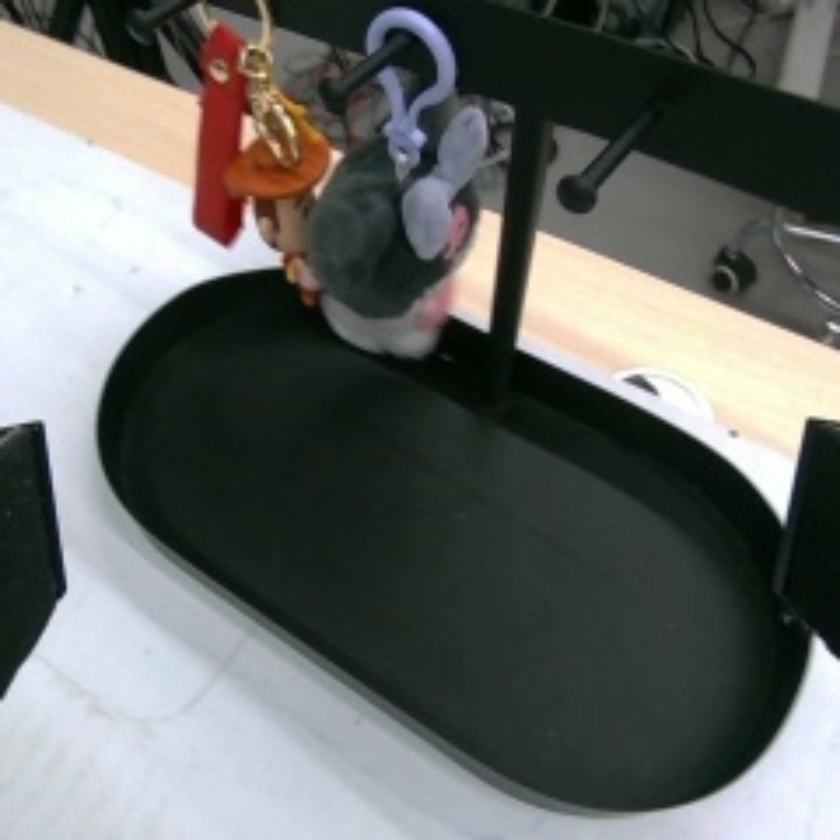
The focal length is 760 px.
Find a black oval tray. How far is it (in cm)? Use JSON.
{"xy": [435, 579], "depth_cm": 30.6}
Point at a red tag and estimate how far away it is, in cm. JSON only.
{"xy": [218, 134], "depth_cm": 26.8}
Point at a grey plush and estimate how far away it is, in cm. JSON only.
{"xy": [400, 236], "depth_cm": 25.0}
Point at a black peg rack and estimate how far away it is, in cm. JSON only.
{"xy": [680, 89], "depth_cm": 17.0}
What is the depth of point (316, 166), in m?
0.269
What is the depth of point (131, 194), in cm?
44.4
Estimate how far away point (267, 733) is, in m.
0.281
